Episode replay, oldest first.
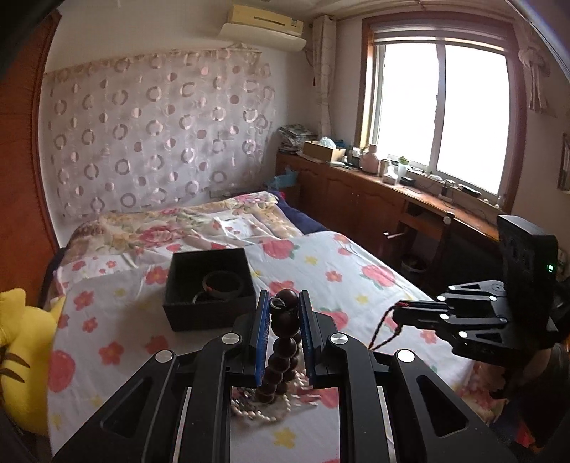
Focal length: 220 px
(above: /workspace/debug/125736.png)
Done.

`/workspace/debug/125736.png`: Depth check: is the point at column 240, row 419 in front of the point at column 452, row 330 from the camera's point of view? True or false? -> false
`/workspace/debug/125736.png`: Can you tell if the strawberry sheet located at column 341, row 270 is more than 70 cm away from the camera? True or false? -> false
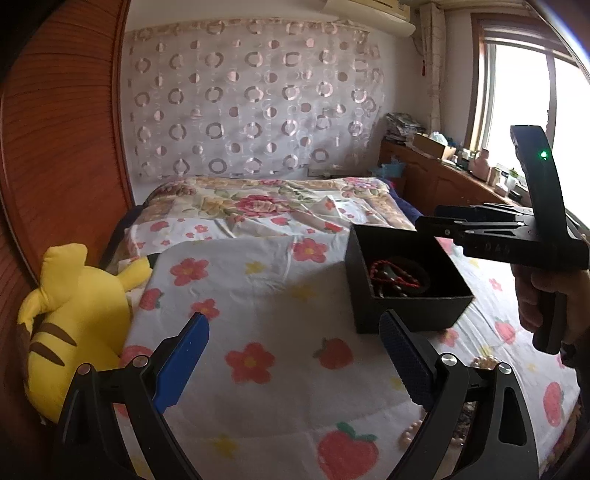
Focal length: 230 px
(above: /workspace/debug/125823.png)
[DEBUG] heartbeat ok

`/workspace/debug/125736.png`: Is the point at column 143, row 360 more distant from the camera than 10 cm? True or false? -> true
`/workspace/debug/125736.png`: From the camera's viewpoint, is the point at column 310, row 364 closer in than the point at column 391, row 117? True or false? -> true
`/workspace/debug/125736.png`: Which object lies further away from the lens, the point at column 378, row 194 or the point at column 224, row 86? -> the point at column 224, row 86
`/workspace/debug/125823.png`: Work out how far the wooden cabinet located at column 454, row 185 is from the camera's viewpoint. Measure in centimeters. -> about 127.7 cm
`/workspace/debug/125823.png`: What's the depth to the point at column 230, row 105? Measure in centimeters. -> about 152.2 cm
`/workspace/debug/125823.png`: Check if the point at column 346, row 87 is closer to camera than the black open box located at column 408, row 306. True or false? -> false
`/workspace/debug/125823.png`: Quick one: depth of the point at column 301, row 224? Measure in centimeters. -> about 91.0 cm
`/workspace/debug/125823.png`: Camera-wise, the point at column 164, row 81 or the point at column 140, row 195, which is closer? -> the point at column 164, row 81
